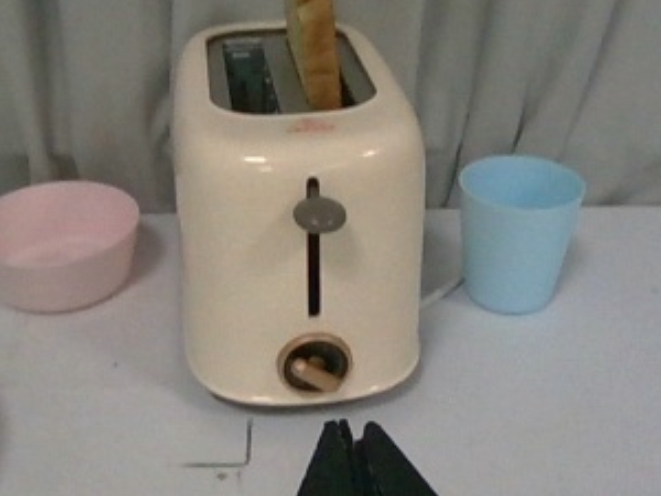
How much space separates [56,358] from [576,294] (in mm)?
345

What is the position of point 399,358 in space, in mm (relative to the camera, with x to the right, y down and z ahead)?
(37, 61, 490)

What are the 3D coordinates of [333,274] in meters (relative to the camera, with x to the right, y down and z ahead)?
(0.001, 0.013, 0.444)

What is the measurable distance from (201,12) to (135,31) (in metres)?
0.047

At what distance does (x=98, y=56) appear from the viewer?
23.12 inches

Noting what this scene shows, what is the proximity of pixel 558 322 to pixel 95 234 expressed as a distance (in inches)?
12.81

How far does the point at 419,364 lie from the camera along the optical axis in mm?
538

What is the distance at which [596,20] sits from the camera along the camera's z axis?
608 millimetres

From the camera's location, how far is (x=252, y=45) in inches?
21.76

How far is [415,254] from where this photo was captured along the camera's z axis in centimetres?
47.1

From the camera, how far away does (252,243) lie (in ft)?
1.414

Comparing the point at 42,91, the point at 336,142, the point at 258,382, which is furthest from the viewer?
the point at 42,91

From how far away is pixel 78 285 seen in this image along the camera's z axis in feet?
1.847

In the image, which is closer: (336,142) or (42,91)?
(336,142)

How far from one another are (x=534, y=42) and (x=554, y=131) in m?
0.074

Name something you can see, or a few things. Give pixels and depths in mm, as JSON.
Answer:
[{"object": "toaster", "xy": [300, 221], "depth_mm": 406}]

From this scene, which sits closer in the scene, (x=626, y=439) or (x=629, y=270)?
(x=626, y=439)

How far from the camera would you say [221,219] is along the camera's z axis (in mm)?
429
